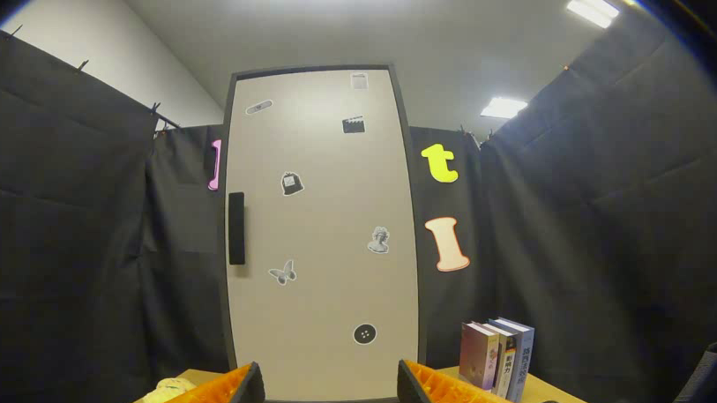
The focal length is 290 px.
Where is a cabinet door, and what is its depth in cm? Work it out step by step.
Pixel: (322, 237)
Endpoints: (225, 241), (415, 234)
Apparent size = sqrt((415 - 225)^2 + (241 - 234)^2) = 190 px
Physical size ≈ 33.3 cm
Depth = focal length * physical size / apparent size = 290 * 33.3 / 190 = 50.8 cm
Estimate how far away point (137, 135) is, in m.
1.081
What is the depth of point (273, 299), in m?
0.494
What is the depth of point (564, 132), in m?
0.759
